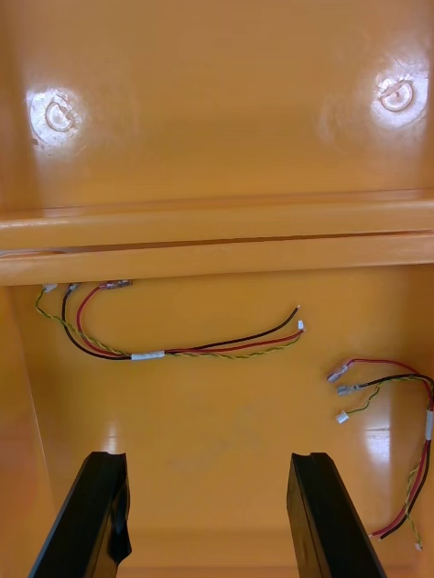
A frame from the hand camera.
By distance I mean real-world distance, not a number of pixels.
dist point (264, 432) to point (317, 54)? 0.257 meters.
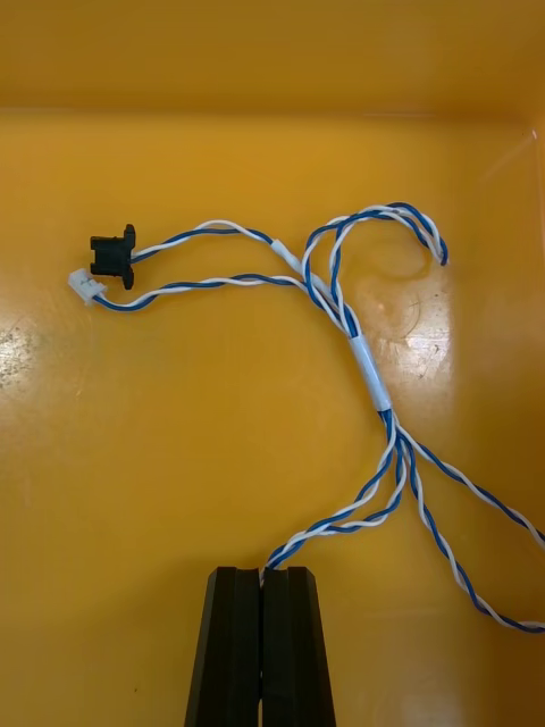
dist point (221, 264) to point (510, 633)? 0.125 meters.
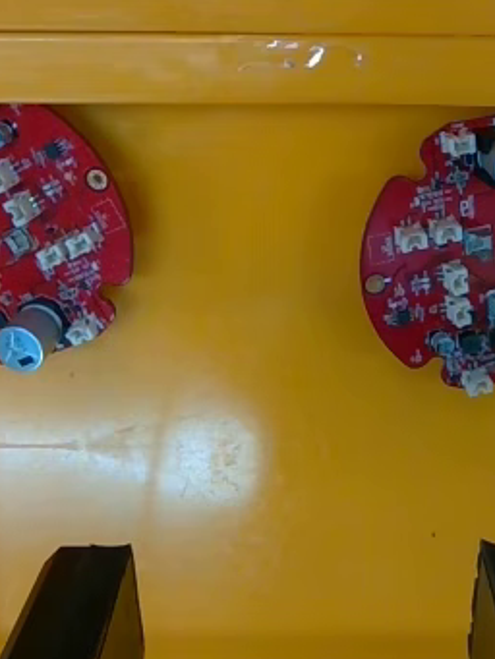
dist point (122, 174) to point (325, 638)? 0.208 meters.
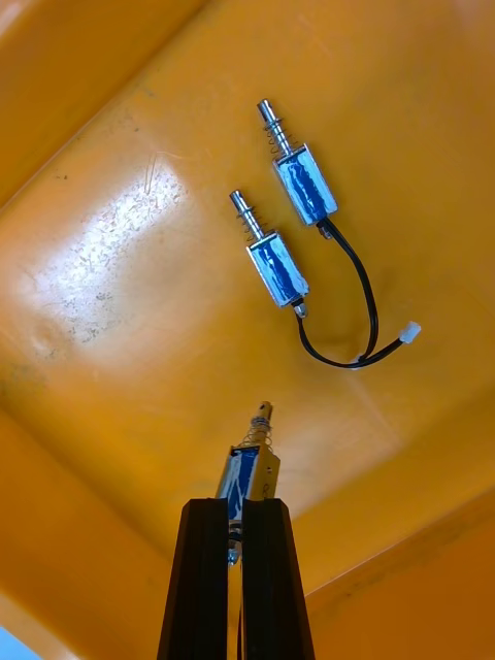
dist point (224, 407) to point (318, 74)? 0.155 meters.
